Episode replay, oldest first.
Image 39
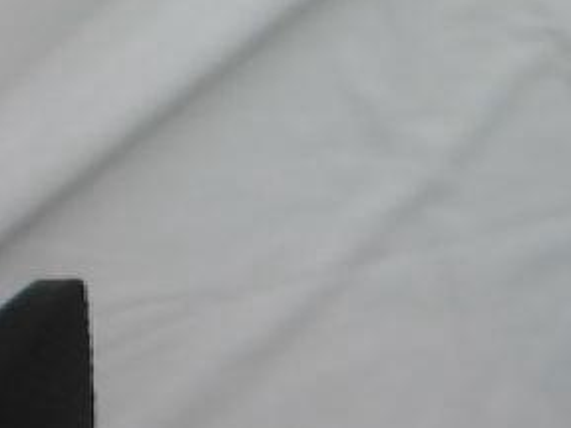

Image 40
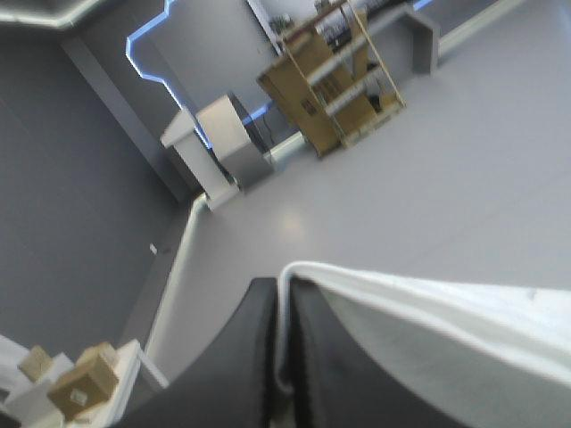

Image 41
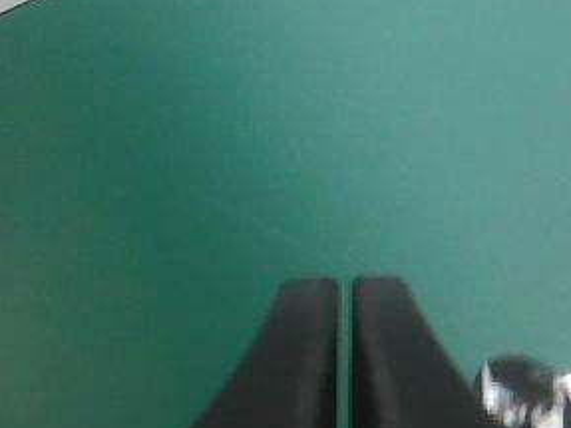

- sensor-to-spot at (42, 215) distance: 22.6 in
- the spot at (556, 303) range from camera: 19.1 in
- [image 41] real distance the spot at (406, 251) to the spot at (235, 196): 4.0 in
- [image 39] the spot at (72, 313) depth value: 4.5 in
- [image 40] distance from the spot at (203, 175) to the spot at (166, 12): 74.2 in
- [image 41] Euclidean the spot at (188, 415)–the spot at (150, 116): 6.9 in
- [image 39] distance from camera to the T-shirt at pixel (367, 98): 15.5 in
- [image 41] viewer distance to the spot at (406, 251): 20.1 in
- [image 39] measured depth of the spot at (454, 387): 15.0 in
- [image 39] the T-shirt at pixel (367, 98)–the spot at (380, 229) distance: 2.1 in
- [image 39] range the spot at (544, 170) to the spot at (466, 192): 1.4 in
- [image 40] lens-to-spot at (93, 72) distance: 206.6 in
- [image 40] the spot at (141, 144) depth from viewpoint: 220.3 in
